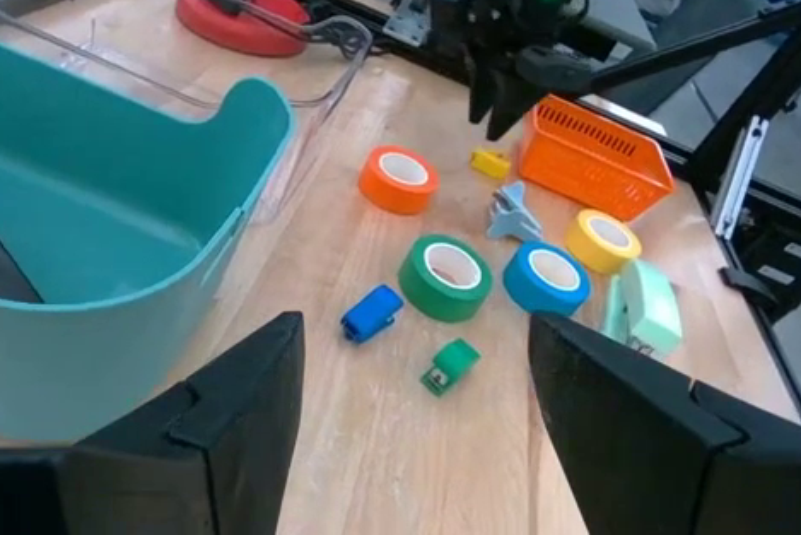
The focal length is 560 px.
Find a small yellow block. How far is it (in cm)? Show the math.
Pixel: (489, 161)
Edges: (472, 153), (508, 171)
Size in the image = √((508 − 472)² + (171 − 153)²) = 40 px
True size ≈ 4.0 cm
Depth = focal length × true size / size in the image = 560 × 4.0 / 40 = 56.0 cm
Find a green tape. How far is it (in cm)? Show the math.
Pixel: (444, 276)
Edges: (406, 256), (482, 300)
Size in the image = √((482 − 406)² + (300 − 256)²) = 88 px
True size ≈ 5.8 cm
Depth = focal length × true size / size in the image = 560 × 5.8 / 88 = 36.9 cm
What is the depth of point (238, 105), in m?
0.297
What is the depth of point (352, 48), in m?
0.636
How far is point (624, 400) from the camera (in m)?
0.074
